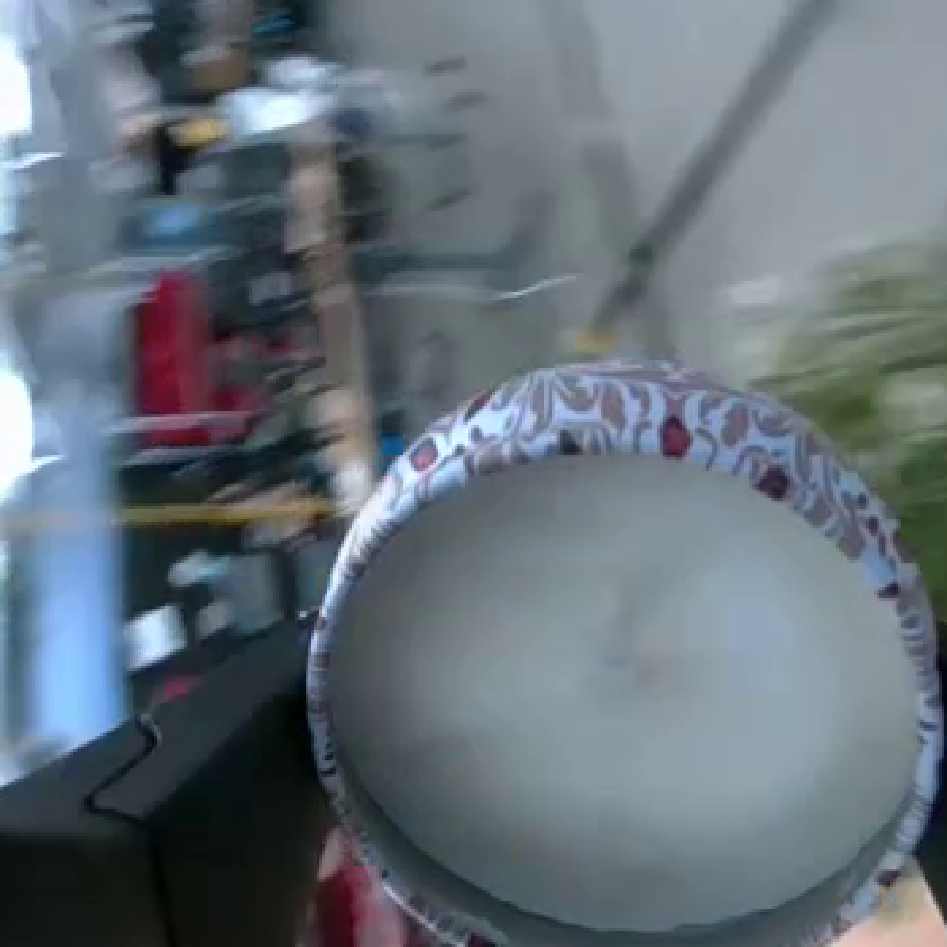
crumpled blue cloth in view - False
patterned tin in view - True
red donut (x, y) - Not found
